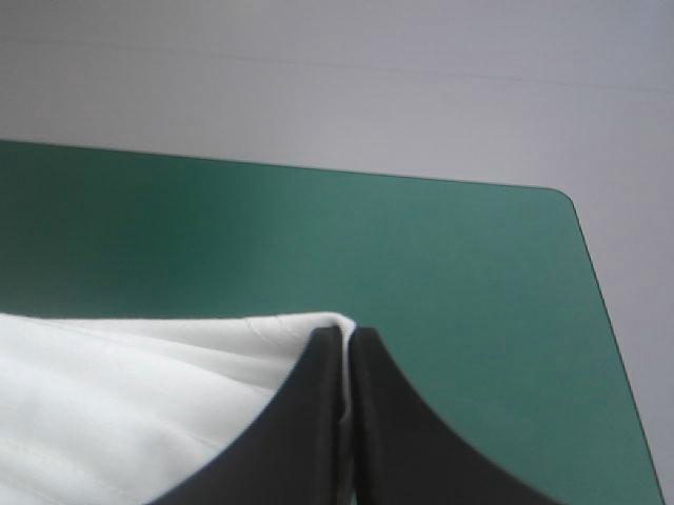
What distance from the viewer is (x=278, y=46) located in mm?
1043

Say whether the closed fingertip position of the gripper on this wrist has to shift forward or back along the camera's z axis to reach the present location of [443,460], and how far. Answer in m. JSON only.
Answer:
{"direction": "back", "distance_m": 0.053}

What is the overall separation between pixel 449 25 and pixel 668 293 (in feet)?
2.405

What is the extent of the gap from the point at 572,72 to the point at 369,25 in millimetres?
430

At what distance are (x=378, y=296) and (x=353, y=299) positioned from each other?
0.105ft

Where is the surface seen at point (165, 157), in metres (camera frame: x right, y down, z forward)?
(-0.260, -0.109, 0.799)

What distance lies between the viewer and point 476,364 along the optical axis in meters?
0.590

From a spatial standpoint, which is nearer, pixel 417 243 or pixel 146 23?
pixel 417 243

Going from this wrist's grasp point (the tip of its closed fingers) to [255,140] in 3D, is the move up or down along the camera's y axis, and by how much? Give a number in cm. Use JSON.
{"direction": "up", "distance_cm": 17.4}

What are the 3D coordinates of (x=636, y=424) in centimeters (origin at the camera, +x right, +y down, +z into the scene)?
(31.9, 20.9, 55.8)

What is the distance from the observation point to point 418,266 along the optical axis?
683mm

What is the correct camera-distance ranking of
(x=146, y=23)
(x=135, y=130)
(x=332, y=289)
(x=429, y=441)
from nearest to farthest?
(x=429, y=441) < (x=332, y=289) < (x=135, y=130) < (x=146, y=23)

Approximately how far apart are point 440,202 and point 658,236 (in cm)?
31.5

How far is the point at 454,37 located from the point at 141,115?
2.198ft

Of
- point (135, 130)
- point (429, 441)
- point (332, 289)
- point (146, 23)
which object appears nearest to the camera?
point (429, 441)

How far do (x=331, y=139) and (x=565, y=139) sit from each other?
40.5 cm

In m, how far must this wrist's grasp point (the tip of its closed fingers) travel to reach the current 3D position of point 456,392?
0.483

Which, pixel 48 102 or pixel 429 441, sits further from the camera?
pixel 48 102

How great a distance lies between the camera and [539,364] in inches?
23.51

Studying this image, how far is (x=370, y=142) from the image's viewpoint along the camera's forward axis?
0.856m

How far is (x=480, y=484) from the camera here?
0.063 meters

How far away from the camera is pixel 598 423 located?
555mm

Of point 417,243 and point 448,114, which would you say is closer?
point 417,243

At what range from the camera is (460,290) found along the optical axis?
2.166 feet

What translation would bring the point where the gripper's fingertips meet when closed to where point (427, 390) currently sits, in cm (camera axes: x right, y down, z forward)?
(9.7, 14.4, 44.1)

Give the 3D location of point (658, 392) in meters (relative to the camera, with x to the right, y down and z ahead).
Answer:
(0.361, 0.185, 0.587)

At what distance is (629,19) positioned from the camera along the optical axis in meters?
1.244
